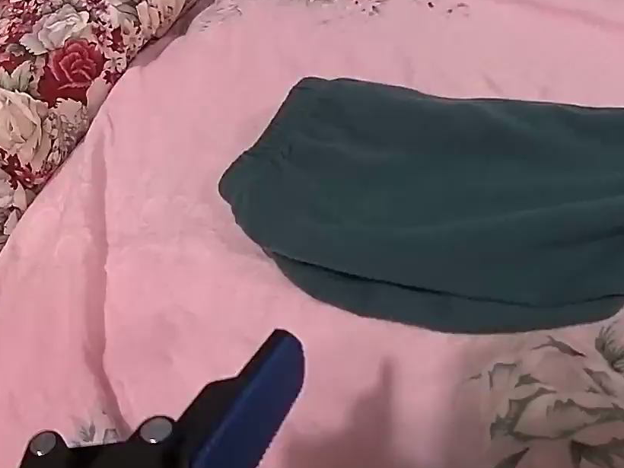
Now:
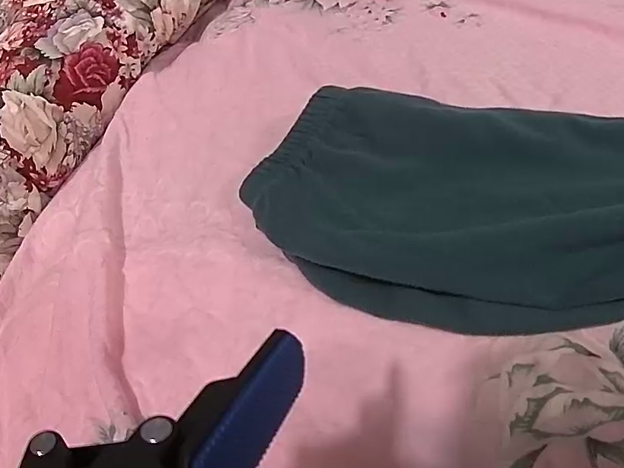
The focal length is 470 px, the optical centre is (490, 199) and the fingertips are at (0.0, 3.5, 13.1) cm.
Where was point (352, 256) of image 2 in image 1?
[332, 252]
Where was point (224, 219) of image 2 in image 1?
[205, 214]
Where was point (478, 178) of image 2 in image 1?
[462, 170]
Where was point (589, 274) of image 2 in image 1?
[574, 269]
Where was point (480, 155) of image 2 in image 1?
[464, 147]
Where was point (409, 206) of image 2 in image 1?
[390, 200]
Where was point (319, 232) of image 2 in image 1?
[299, 227]
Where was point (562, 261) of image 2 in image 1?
[546, 256]
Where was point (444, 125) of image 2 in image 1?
[427, 117]
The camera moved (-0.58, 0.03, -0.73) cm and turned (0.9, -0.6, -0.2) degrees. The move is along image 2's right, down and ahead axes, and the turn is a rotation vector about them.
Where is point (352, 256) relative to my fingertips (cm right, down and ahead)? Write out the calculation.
Match in image 1: (332, 252)
Lens distortion: too large to triangulate
Estimated depth ≈ 21.6 cm
Right of the camera ≈ -6.6 cm
Down from the camera ≈ 2.7 cm
From the fingertips = (right, down, depth) - fingertips = (-6.6, 2.7, 21.6) - (0.0, 3.5, 13.1) = (-6.6, -0.8, 8.5) cm
Between the fingers? no
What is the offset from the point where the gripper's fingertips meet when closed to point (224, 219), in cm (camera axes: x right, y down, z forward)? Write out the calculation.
Match in image 1: (205, 214)
Lens distortion: too large to triangulate
Estimated depth ≈ 24.8 cm
Right of the camera ≈ -15.8 cm
Down from the camera ≈ 1.2 cm
From the fingertips = (right, down, depth) - fingertips = (-15.8, 1.2, 24.8) - (0.0, 3.5, 13.1) = (-15.8, -2.3, 11.7) cm
Between the fingers? no
